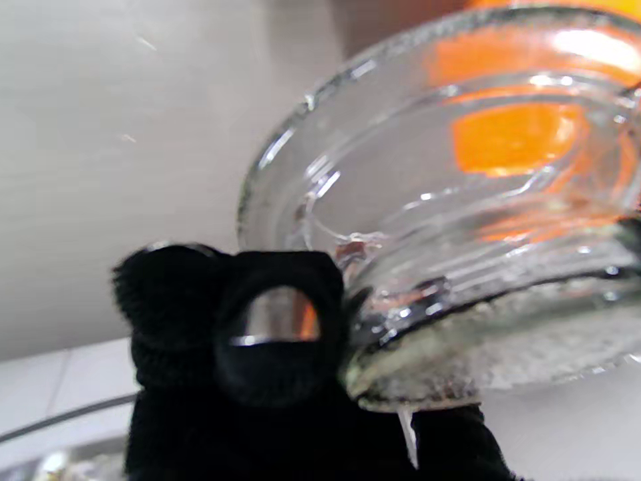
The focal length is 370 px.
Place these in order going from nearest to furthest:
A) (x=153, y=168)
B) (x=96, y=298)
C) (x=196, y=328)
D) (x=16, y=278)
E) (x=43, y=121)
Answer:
(x=196, y=328)
(x=43, y=121)
(x=153, y=168)
(x=16, y=278)
(x=96, y=298)

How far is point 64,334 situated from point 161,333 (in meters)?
0.375

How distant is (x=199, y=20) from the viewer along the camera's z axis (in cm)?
15.4

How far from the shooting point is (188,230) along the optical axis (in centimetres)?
27.4

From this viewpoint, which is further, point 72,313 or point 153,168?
point 72,313

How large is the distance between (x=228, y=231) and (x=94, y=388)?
24.5 centimetres

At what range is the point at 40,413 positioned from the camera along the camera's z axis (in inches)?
14.74

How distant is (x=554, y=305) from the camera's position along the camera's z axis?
2.69 inches

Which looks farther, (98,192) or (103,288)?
(103,288)

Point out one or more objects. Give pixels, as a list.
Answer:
- small clear glass lid (469, 220)

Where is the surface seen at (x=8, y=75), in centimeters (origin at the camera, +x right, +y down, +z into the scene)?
(-13.2, -7.0, 16.0)

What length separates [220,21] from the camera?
156mm

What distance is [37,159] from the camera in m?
0.199

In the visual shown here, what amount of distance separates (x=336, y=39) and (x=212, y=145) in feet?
0.293

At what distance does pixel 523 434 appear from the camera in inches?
12.86

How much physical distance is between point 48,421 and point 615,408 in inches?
21.74

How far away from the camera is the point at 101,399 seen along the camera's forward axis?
1.239 feet

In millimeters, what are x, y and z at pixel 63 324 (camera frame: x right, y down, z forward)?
(-241, 79, 357)
